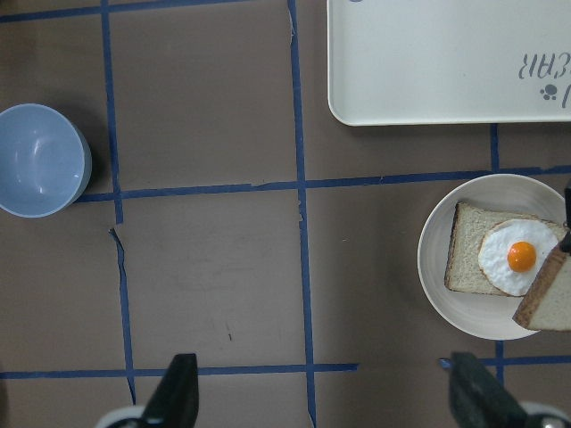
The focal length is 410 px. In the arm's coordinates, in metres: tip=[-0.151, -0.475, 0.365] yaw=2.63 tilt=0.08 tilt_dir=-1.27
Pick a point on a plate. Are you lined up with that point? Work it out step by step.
Plate: pixel (483, 316)
Spot straight below the gripper: (315, 246)
Offset right in the picture ≈ 0.208 m
Offset up in the picture ≈ -0.086 m
Picture right, in the arm's axes = (cos(yaw), sin(yaw)) = (cos(2.63), sin(2.63)) = (-0.872, 0.490)
Picture up, in the arm's axes = (-sin(yaw), cos(yaw)) = (-0.490, -0.872)
Move = offset right * picture right + offset up * picture up = 0.208 * (-0.872, 0.490) + (-0.086) * (-0.490, -0.872) = (-0.139, 0.177) m
New position = tip + move = (-0.151, -0.475) + (-0.139, 0.177) = (-0.290, -0.298) m
Distance to move = sqrt((-0.139)^2 + 0.177^2) = 0.225 m
Lined up (within 0.02 m)? 0.225 >= 0.02, so no
